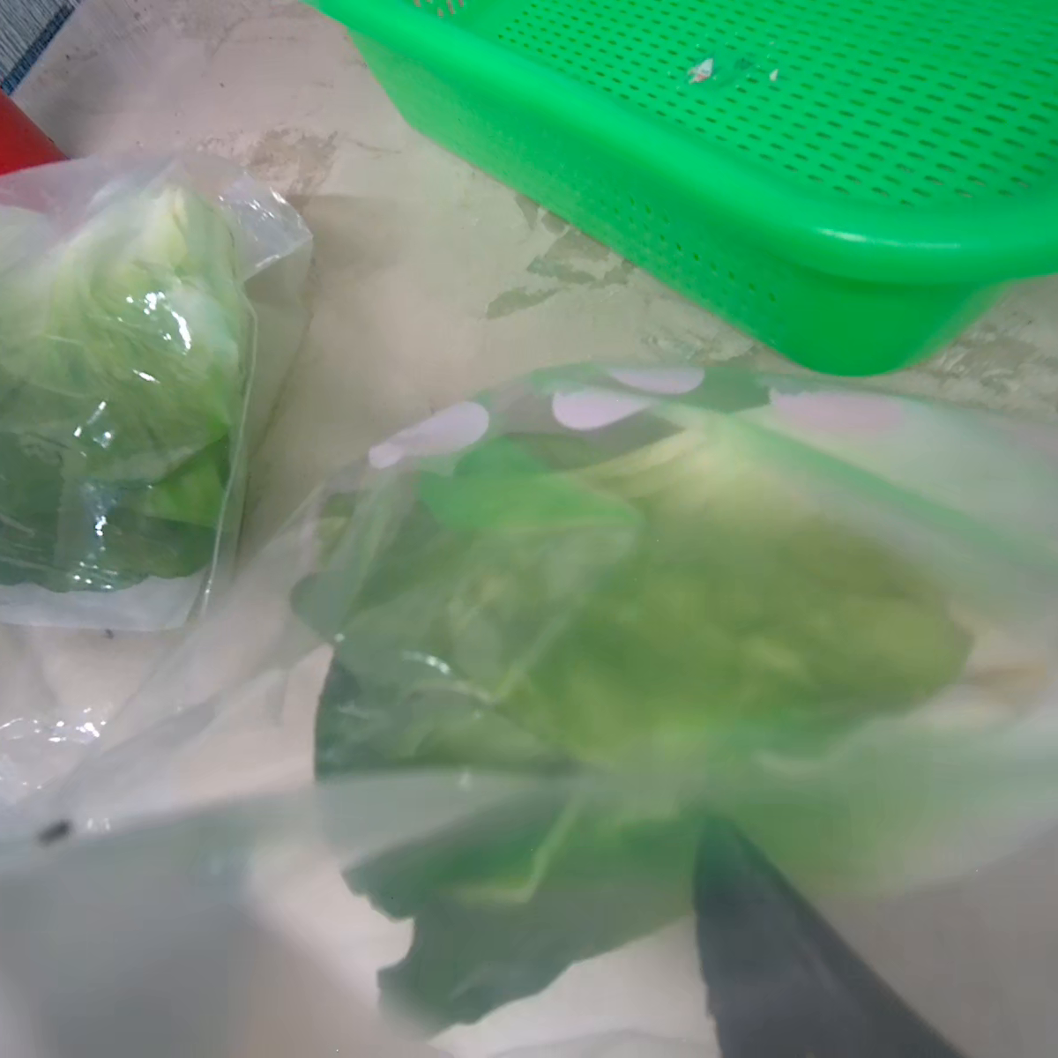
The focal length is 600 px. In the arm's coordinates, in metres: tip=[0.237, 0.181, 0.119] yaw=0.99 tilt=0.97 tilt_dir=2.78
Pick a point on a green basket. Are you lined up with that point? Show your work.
Green basket: at (837, 163)
Where the gripper would land if lowered straight down: (579, 858)
Error right in the image ≈ 0.129 m
Error up in the image ≈ 0.243 m
Image right, in the arm's axes = (cos(yaw), sin(yaw)) = (cos(0.99), sin(0.99)) = (0.549, 0.836)
Image up, in the arm's axes = (-sin(yaw), cos(yaw)) = (-0.836, 0.549)
Move = error right × image right + error up × image up = 0.129 × (0.549, 0.836) + 0.243 × (-0.836, 0.549) = (-0.132, 0.241) m
Target = tip + move = (0.237, 0.181) + (-0.132, 0.241) = (0.105, 0.422) m
Distance to move = √((-0.132)² + 0.241²) = 0.275 m
Lined up (within 0.02 m)? 0.275 ≥ 0.02, so no
